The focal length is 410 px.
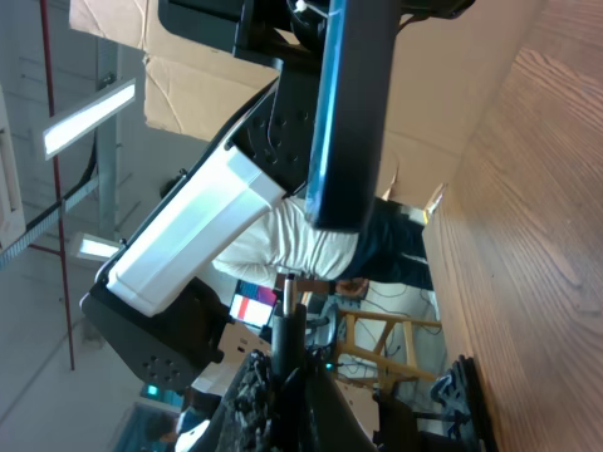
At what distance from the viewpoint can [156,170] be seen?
15.810 feet

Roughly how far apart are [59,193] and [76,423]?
266.1cm

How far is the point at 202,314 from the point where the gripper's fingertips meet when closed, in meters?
0.32

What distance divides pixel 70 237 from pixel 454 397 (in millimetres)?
4786

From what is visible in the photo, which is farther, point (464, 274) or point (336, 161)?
point (464, 274)

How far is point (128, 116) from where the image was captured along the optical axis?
4496 millimetres

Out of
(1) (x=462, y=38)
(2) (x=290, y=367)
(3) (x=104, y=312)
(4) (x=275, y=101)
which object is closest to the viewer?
(2) (x=290, y=367)

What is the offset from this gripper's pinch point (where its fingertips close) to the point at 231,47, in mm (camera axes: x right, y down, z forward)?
(-41, -143, 150)

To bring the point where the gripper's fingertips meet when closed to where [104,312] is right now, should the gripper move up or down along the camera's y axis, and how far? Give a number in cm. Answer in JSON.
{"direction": "down", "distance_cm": 3.8}

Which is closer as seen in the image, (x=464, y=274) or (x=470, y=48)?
(x=464, y=274)

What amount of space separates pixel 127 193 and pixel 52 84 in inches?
69.65

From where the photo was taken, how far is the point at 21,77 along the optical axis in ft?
10.85

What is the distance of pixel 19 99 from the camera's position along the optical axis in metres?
3.34

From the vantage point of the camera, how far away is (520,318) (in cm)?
50.5

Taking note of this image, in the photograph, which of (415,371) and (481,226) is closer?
(481,226)

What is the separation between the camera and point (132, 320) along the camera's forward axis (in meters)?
0.34

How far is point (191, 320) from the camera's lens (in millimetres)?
382

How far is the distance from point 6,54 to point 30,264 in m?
2.02

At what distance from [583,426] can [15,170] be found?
4005 millimetres

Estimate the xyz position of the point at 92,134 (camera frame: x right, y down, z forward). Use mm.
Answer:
(-2228, -971, 4288)

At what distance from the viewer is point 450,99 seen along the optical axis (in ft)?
2.69

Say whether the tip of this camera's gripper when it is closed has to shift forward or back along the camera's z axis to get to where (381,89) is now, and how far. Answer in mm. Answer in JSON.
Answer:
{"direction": "back", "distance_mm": 35}

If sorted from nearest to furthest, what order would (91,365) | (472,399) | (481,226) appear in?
(472,399) < (481,226) < (91,365)

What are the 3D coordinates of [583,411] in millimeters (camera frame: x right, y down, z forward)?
(260, 171, 377)

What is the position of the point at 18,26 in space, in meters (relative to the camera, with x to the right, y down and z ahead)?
(-2.244, -1.578, 3.161)

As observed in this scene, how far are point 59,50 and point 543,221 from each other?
13.723 feet

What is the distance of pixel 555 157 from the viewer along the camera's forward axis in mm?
537
